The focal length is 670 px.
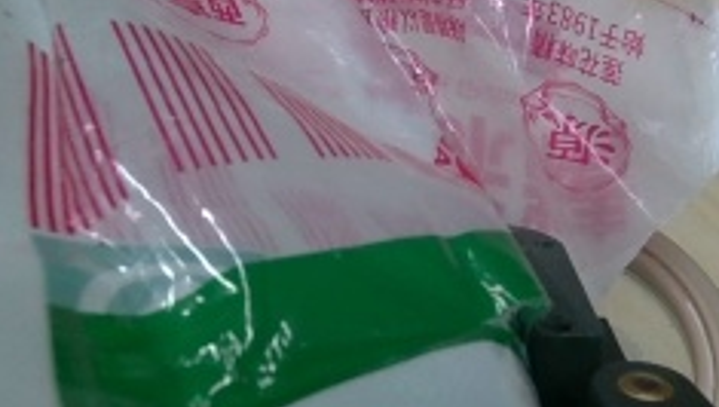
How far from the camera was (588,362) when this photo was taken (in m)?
0.074

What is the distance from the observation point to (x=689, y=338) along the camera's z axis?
0.421 ft

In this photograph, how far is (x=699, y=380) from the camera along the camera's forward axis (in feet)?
0.400

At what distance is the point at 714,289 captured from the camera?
0.129 m
